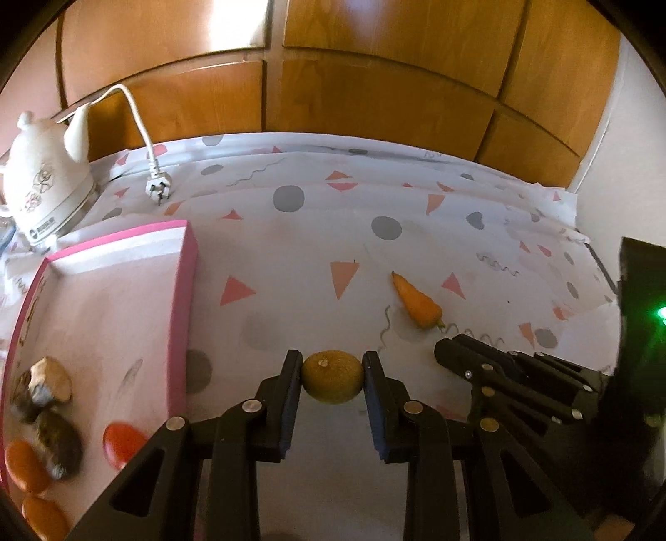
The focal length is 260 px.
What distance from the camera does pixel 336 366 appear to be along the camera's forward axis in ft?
0.35

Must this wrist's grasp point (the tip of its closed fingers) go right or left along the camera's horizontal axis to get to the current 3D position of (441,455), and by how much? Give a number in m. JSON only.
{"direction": "right", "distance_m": 0.031}

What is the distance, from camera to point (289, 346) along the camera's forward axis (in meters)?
0.16

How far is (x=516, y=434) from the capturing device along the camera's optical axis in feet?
0.23

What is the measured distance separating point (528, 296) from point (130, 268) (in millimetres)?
396

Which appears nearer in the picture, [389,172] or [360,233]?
[360,233]

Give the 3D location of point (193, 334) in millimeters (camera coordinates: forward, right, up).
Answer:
(148, -89, -29)

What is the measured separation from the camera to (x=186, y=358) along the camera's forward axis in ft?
0.45

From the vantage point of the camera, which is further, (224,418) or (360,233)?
(360,233)

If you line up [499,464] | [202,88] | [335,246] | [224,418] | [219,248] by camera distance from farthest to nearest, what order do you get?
[202,88], [335,246], [219,248], [224,418], [499,464]

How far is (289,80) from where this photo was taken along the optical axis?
0.27 meters

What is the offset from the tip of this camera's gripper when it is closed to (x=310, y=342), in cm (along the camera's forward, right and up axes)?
(3.0, -1.2, 0.1)

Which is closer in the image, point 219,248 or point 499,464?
point 499,464

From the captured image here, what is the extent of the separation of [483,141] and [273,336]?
1.605 feet

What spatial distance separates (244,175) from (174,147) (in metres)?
0.13

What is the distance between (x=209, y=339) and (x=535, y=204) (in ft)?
1.97

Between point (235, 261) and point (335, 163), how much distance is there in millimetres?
207

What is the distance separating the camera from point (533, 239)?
0.986 feet

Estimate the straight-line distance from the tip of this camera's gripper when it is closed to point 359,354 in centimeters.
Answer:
3.5

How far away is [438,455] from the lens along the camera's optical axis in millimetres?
55

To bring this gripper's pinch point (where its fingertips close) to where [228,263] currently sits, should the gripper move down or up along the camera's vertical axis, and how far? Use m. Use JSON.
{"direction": "up", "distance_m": 0.055}

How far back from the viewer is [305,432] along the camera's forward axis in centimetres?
12.4

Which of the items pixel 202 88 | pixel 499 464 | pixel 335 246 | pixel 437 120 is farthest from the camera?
pixel 437 120

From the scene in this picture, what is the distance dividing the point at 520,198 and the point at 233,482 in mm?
570

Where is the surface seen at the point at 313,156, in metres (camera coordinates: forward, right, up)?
(0.313, -0.023, 0.181)

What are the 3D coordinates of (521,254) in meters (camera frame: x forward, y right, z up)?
(0.269, 0.255, 0.048)

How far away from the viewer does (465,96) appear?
0.952 ft
